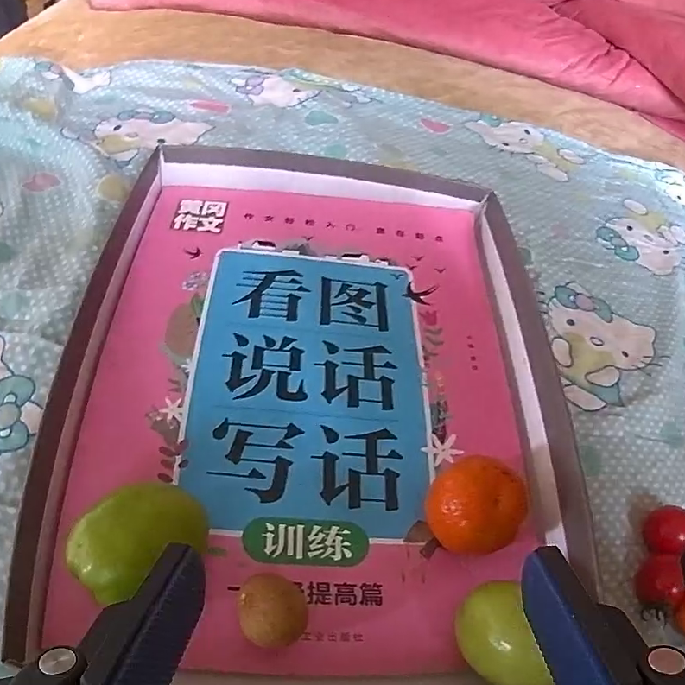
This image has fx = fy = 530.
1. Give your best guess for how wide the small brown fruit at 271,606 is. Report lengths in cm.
2.4 cm
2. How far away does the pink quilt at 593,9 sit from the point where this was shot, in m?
0.627 m
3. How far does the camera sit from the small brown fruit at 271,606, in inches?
6.8 in
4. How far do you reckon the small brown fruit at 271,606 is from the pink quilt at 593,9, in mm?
942 mm
